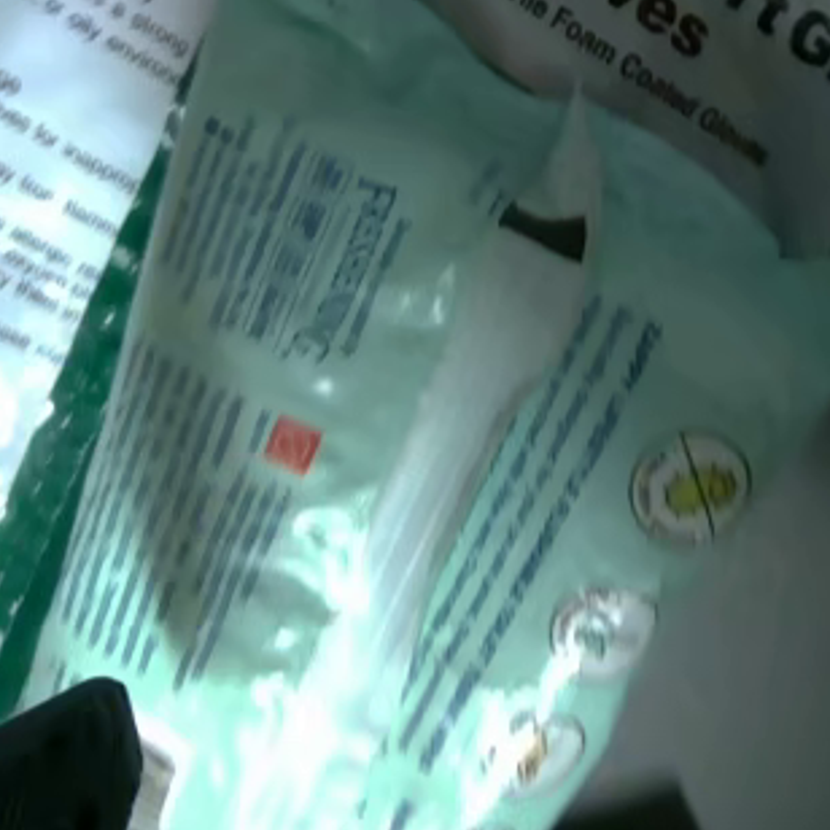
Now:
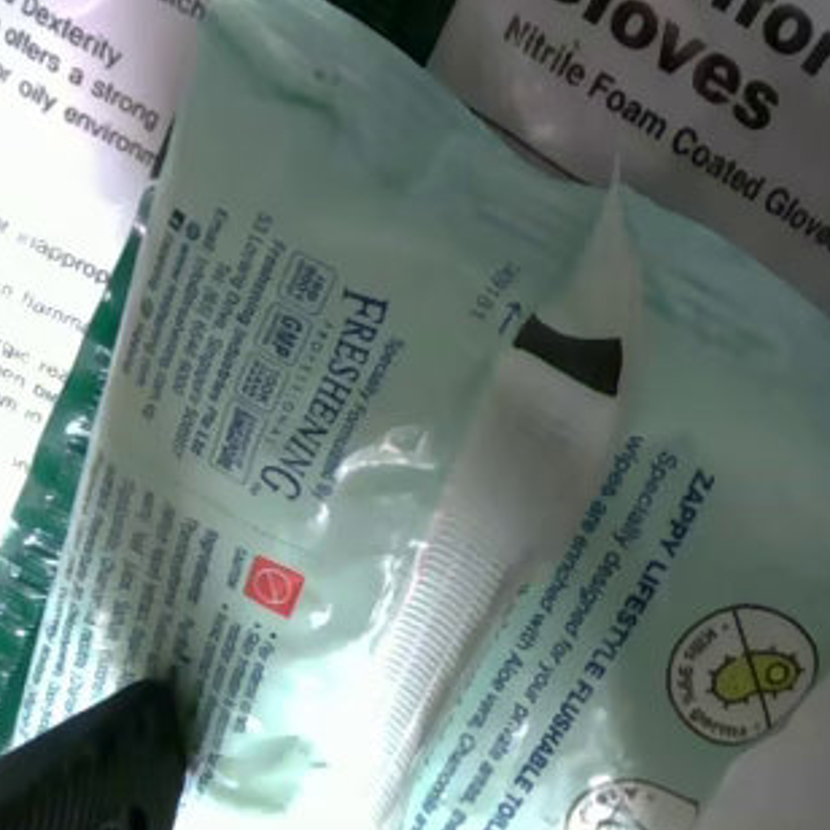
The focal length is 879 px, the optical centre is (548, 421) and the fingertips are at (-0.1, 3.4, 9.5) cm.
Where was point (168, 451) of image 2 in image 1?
[204, 327]
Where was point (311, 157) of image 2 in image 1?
[322, 73]
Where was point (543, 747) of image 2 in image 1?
[531, 561]
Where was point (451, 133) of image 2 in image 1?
[440, 53]
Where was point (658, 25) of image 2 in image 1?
out of view
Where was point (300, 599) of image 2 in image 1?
[316, 454]
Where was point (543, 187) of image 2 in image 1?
[517, 98]
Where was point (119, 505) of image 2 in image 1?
[157, 380]
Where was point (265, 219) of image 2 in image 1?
[290, 122]
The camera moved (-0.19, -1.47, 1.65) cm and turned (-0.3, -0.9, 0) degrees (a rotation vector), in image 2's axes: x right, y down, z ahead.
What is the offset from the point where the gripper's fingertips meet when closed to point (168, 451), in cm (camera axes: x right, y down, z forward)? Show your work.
Match in image 1: (204, 327)
Lens distortion: small
With the camera's turn undone = (204, 327) rotated by (0.3, 0.9, 0) degrees = (220, 323)
Parallax in y = 323 − 451 = -128 px
Pixels from centre = 323 − 421 = -98 px
Depth = (focal length × move down − pixels from centre × move ahead) / parallax = (879 × (-1.47) − (-98) × 1.65) / (-128) = (-1292.13 − (-161.7)) / (-128) = -1130.43 / (-128) = 8.8 cm
Right of the camera = (x − centre x) × depth / focal length = (168 − 548) × 8.8 / 879 = -3.8 cm
Down from the camera = (y − centre y) × depth / focal length = (451 − 421) × 8.8 / 879 = 0.3 cm
From the fingertips = (right, down, depth) − fingertips = (-3.8, 0.3, 8.8) − (-0.1, 3.4, 9.5) = (-3.7, -3.1, -0.7) cm
Between the fingers? no
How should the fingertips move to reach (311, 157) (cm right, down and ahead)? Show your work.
Match in image 1: (322, 73)
Lens distortion: small
With the camera's turn undone = (322, 73) rotated by (0.3, 0.9, 0) degrees = (336, 69)
Parallax in y = 69 − 157 = -88 px
Pixels from centre = 69 − 421 = -352 px
Depth = (focal length × move down − pixels from centre × move ahead) / parallax = (879 × (-1.47) − (-352) × 1.65) / (-88) = (-1292.13 − (-580.8)) / (-88) = -711.33 / (-88) = 8.1 cm
Right of the camera = (x − centre x) × depth / focal length = (311 − 548) × 8.1 / 879 = -2.2 cm
Down from the camera = (y − centre y) × depth / focal length = (157 − 421) × 8.1 / 879 = -2.4 cm
From the fingertips = (right, down, depth) − fingertips = (-2.2, -2.4, 8.1) − (-0.1, 3.4, 9.5) = (-2.1, -5.8, -1.4) cm
Between the fingers? no
